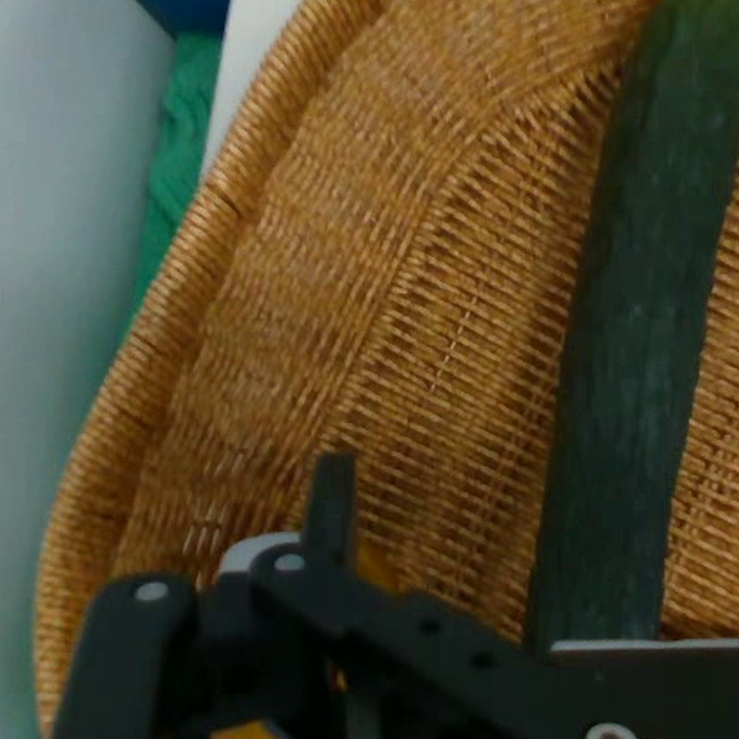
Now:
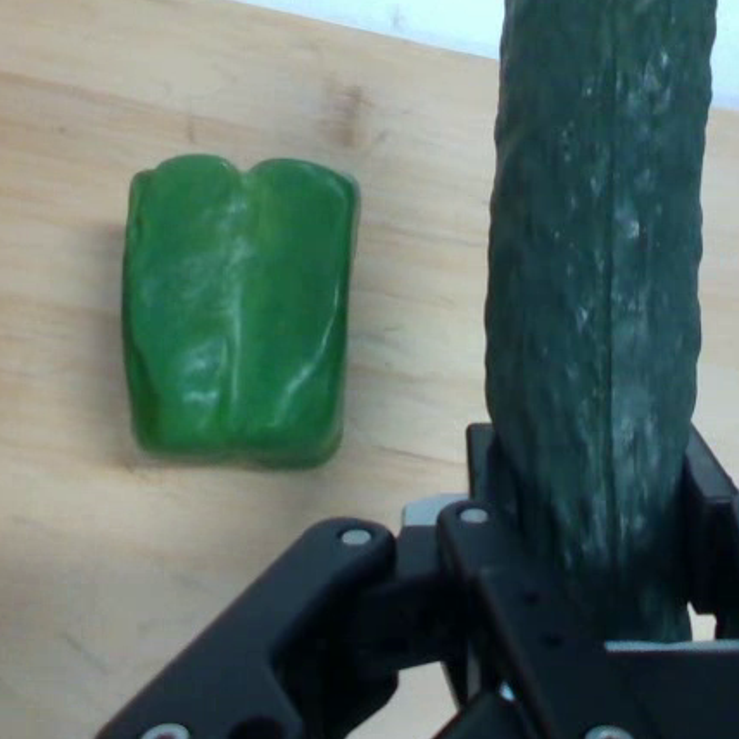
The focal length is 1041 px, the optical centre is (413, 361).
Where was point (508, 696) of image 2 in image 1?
on the gripper
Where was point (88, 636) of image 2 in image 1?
out of view
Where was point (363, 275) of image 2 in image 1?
out of view
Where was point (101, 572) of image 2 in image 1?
out of view
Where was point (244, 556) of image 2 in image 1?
out of view
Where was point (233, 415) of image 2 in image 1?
out of view
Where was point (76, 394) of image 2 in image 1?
out of view
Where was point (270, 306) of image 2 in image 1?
out of view
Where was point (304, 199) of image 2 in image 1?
out of view
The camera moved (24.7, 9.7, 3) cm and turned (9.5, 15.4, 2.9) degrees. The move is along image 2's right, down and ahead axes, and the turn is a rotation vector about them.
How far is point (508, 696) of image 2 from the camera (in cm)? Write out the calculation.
Same point in image 1: it moves with the camera, so can't triangulate
Depth by eye ≈ 10.9 cm
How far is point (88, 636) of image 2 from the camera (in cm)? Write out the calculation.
Same point in image 1: out of view, so can't triangulate
Depth by eye ≈ 29.6 cm
